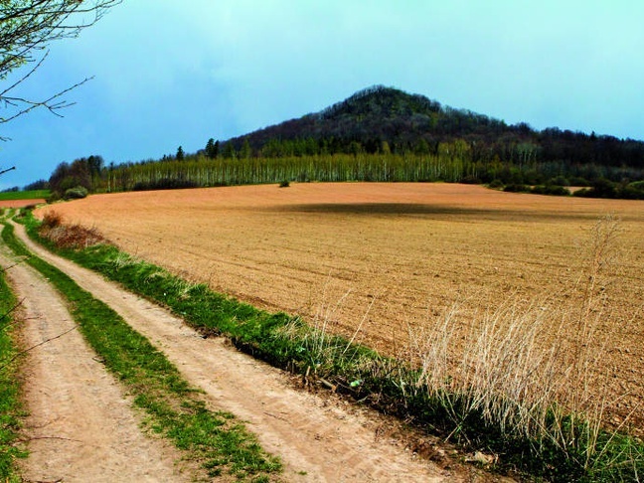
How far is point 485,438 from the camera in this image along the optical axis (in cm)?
648

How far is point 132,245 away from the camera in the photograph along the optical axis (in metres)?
29.0

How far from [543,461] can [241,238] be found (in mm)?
28088

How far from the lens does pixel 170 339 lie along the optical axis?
36.1 ft

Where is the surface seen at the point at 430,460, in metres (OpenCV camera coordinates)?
(1.30, 2.61, 6.06)

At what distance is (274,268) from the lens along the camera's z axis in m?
20.7

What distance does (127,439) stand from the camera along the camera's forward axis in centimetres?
630

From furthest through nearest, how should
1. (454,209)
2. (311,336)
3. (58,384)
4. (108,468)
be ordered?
(454,209) > (311,336) > (58,384) > (108,468)

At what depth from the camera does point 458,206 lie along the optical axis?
6256 cm

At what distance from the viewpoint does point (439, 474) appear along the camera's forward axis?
5.74 meters

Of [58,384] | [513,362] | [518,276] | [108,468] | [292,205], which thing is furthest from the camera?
[292,205]

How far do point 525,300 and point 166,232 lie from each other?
29651 mm

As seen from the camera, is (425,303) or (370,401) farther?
(425,303)

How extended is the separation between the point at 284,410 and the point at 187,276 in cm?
1224

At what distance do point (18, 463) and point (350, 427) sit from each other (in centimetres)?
402

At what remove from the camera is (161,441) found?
20.5 ft

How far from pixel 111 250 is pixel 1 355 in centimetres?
1595

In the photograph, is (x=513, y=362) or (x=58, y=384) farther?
(x=58, y=384)

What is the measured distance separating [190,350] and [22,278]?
12090 mm

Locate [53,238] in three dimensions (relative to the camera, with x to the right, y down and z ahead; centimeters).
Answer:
(-1768, -22, 3297)

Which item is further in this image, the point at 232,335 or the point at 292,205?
the point at 292,205

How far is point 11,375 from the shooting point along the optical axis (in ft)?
27.6

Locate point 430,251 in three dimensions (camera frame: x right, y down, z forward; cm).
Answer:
(540, 52, 2529)
